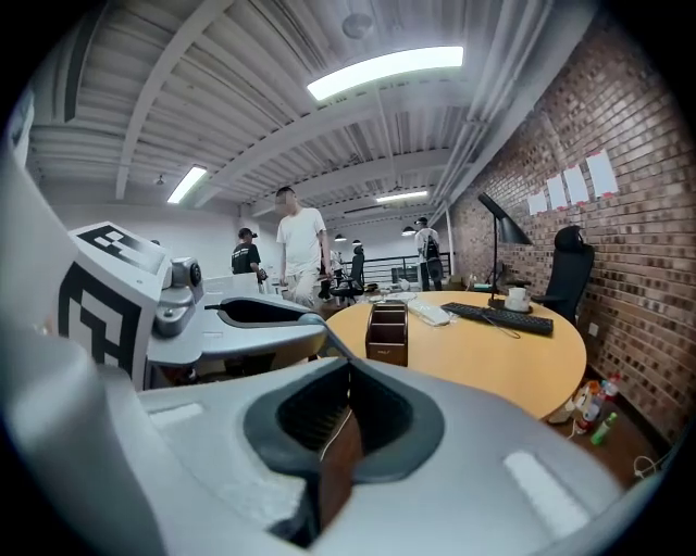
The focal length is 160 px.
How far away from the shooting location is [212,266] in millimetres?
3364

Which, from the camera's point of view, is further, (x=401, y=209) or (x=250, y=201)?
(x=401, y=209)

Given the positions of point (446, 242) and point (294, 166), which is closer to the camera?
point (294, 166)

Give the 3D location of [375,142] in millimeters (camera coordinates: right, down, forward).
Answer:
(455, -2372, 2410)

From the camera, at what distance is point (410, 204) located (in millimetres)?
4787

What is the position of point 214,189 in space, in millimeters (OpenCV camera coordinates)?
(-2618, -1703, 2435)

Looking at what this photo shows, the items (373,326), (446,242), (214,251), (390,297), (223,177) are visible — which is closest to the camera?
(373,326)

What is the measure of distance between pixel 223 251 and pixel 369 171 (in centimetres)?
401.3

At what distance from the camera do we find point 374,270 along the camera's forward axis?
513.5cm

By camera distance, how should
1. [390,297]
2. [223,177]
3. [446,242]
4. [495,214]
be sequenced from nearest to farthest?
1. [495,214]
2. [390,297]
3. [223,177]
4. [446,242]

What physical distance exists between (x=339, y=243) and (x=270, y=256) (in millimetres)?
2282

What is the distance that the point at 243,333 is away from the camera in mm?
94

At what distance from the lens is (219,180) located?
2.341 m

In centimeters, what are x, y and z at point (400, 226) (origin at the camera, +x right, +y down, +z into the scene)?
(159.5, -159.5, 491.9)

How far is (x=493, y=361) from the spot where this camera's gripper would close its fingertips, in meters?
0.429

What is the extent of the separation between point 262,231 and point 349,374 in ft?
17.858

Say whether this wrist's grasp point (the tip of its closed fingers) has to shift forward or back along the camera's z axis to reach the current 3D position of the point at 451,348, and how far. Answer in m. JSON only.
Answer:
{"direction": "forward", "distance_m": 0.293}

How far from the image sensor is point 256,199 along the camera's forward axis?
395.5 cm

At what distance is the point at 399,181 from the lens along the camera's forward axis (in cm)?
401.1

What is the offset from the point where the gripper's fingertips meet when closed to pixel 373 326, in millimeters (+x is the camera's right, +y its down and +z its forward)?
(70, 78, 318)

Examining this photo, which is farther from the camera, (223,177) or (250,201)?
(250,201)

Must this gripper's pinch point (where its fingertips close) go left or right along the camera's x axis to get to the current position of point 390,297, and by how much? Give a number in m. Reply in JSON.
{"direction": "right", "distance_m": 0.244}

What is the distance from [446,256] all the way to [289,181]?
16.372 ft

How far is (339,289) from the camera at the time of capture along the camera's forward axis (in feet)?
9.079

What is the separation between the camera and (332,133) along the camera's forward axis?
2.100 metres

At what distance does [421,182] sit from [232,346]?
17.331ft

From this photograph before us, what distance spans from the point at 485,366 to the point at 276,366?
436 mm
